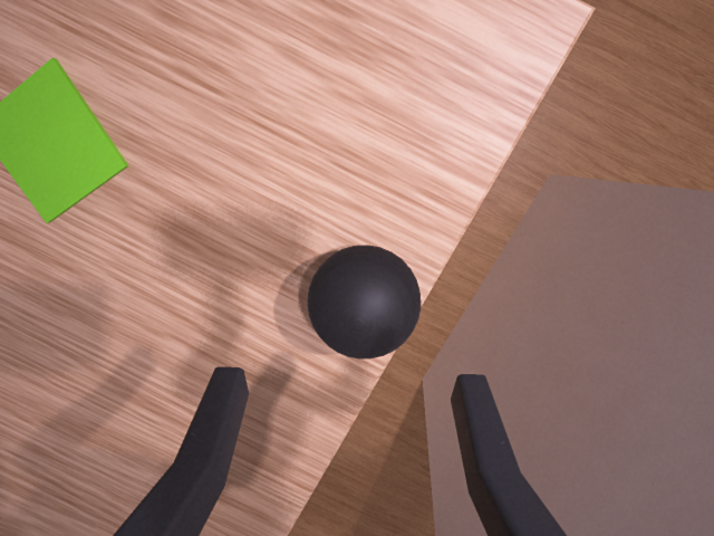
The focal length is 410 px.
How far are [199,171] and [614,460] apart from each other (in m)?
0.45

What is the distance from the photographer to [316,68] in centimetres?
22.2

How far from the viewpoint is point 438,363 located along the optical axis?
1026mm

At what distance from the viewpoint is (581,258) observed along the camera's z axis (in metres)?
0.62

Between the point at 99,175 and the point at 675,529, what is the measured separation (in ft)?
1.57

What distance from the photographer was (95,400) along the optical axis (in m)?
0.30

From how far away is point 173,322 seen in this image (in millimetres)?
273

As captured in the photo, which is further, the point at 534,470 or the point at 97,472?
the point at 534,470

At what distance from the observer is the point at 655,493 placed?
33.8cm

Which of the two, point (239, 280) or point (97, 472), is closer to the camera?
point (239, 280)

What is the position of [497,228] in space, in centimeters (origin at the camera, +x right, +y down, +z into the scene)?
(33.5, -9.5, 97.0)

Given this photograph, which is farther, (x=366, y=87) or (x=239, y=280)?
(x=239, y=280)

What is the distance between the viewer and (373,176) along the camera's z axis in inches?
9.20

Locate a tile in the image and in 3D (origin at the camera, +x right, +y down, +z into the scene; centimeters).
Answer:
(55, 142), at (-18.3, -7.6, 24.6)

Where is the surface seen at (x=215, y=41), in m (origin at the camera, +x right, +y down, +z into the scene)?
(-0.078, -0.125, 0.224)

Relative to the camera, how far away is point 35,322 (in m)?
0.28

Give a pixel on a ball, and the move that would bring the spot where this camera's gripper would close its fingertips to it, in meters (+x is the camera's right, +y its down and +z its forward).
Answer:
(364, 302), offset (0.005, -0.019, 0.071)

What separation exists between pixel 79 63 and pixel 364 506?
1.31m

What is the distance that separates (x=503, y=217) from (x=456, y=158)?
2.605ft
